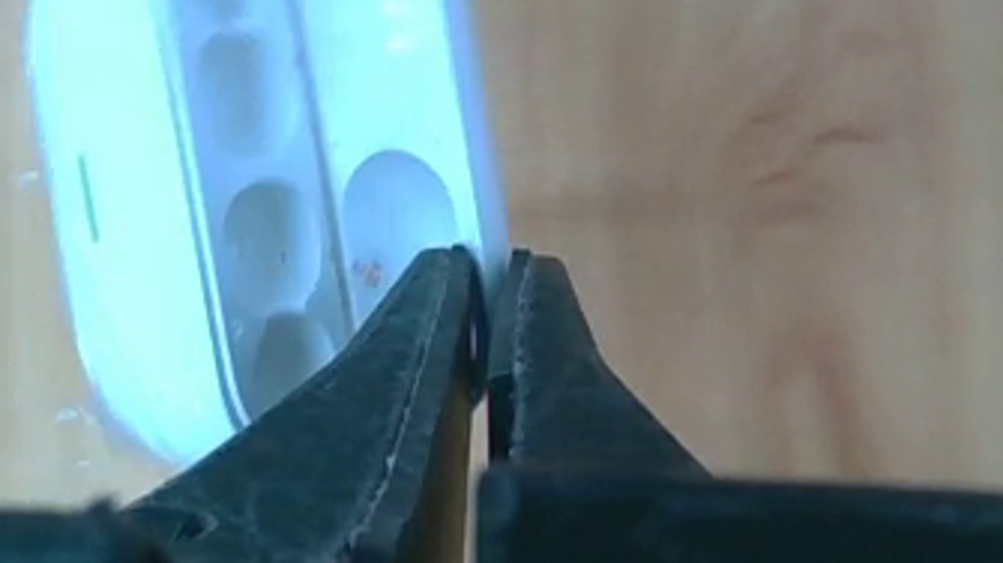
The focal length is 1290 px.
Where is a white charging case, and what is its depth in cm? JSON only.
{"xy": [255, 55], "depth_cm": 14.1}
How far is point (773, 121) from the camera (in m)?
0.26
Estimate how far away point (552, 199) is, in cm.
26.0
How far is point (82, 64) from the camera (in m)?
0.14
